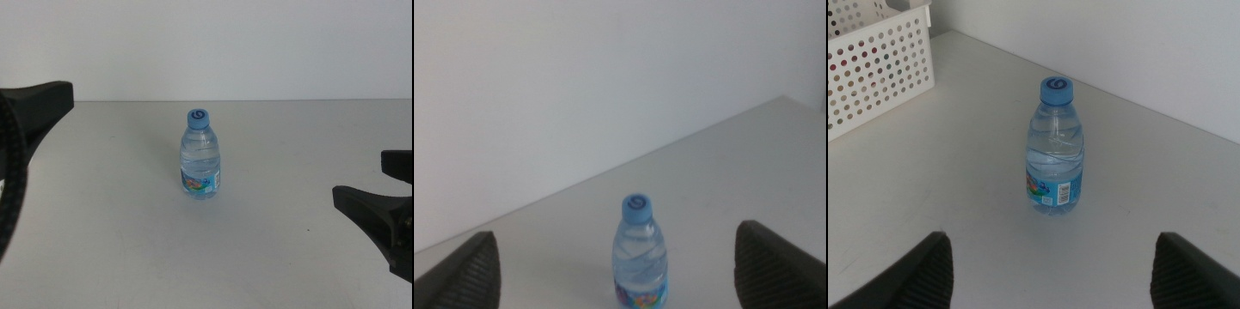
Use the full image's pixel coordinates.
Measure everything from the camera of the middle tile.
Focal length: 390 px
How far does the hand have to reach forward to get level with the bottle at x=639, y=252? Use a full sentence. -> The along-axis distance from the fingertips to the bottle at x=639, y=252 works out to 25 centimeters.
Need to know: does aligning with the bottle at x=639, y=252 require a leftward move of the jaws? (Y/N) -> N
